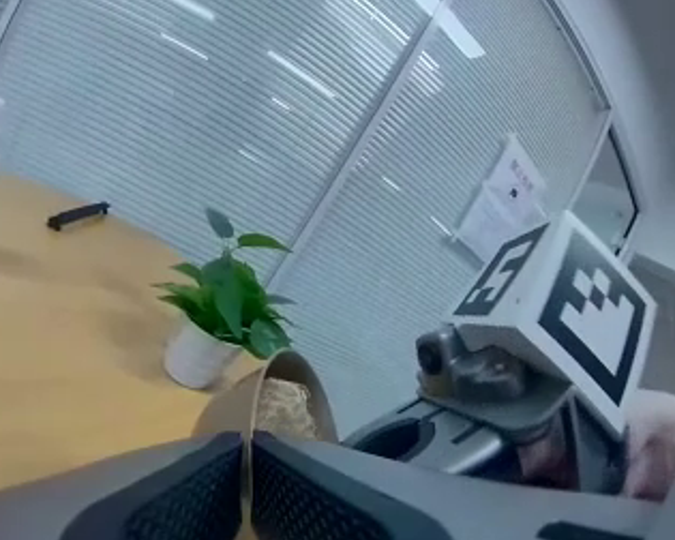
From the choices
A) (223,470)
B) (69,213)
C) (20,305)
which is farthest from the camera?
(69,213)

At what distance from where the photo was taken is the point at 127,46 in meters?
0.65

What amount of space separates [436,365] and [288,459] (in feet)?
0.34

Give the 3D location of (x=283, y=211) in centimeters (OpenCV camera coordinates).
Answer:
(-16.3, -18.6, 99.9)

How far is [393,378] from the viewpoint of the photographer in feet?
4.67

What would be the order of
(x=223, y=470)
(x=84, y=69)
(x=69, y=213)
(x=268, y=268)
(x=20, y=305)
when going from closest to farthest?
(x=223, y=470), (x=20, y=305), (x=69, y=213), (x=84, y=69), (x=268, y=268)

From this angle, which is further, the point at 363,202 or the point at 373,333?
the point at 373,333

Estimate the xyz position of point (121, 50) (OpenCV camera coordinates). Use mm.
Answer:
(-550, -621, 648)

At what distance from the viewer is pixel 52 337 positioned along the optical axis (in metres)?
0.28

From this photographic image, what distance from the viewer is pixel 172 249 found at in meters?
0.79

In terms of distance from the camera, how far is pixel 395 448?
159 mm

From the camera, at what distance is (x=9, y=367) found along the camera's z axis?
0.684ft

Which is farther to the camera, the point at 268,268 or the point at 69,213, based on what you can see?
the point at 268,268

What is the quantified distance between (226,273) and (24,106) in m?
0.89

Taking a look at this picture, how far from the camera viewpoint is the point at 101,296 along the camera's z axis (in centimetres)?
41.9

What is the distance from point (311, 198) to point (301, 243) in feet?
0.49

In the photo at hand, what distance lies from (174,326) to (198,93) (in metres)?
0.68

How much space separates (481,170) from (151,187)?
1.18 meters

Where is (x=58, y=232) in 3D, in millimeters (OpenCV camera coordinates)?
(-544, -79, 483)

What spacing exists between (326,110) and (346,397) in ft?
3.68

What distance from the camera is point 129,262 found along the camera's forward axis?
0.58 meters

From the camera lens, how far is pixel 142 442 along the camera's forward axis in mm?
263
